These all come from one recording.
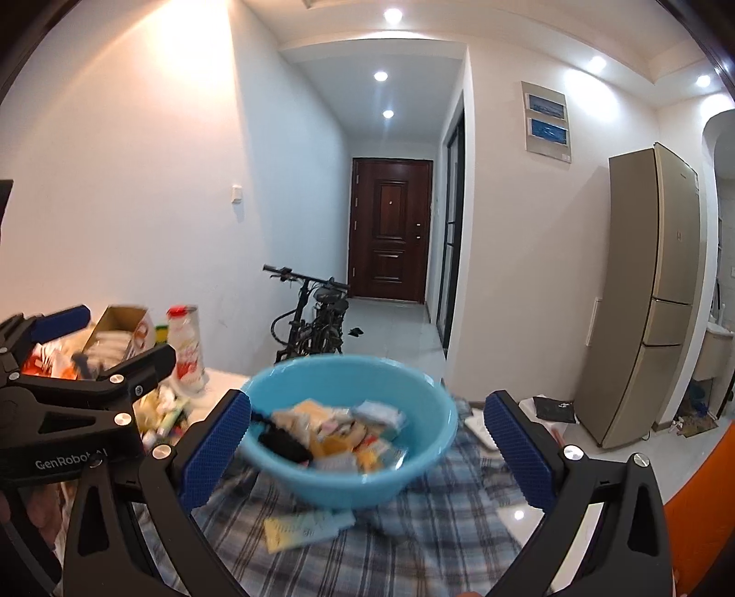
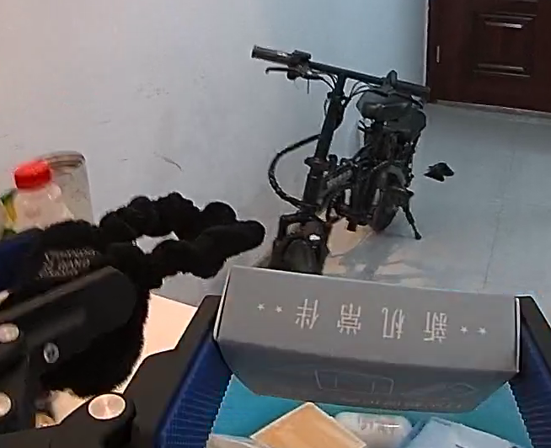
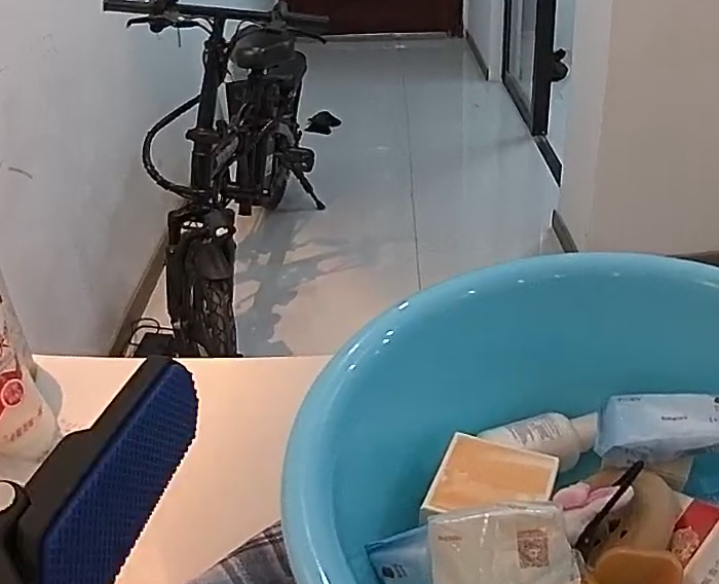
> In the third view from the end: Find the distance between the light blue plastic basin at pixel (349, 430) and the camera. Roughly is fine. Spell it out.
Three hundred eighty-four millimetres
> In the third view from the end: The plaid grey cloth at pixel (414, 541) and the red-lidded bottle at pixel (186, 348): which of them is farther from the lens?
The red-lidded bottle
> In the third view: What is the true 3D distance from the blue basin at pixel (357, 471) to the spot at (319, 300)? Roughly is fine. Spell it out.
One thousand four hundred forty-seven millimetres
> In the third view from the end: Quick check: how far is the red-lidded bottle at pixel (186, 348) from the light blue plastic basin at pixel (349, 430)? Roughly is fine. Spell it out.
Three hundred seventy-seven millimetres
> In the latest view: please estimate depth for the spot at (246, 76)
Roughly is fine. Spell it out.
One thousand six hundred forty-four millimetres
